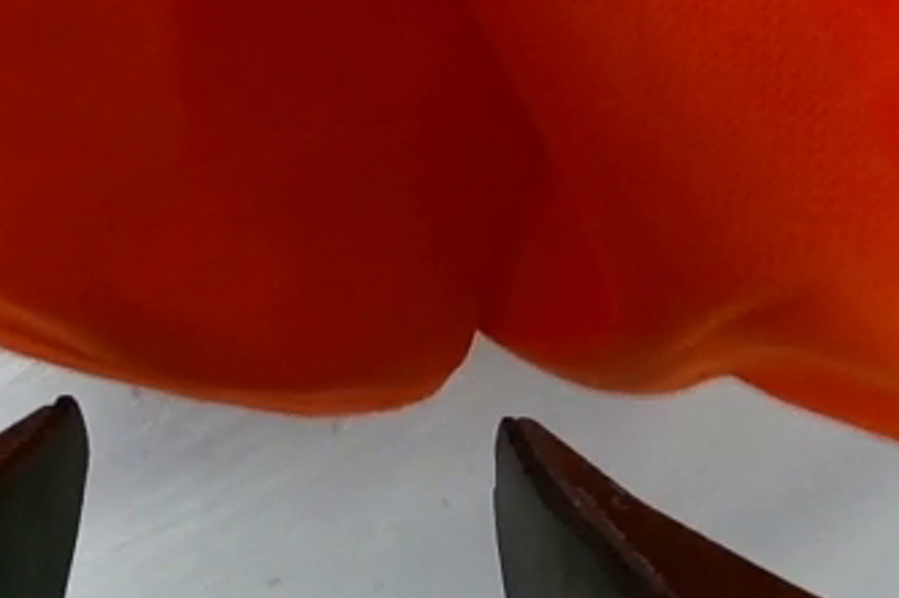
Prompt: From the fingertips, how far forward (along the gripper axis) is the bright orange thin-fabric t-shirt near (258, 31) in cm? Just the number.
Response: 2.7

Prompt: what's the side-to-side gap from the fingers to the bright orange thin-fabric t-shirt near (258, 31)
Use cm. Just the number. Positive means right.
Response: -0.3

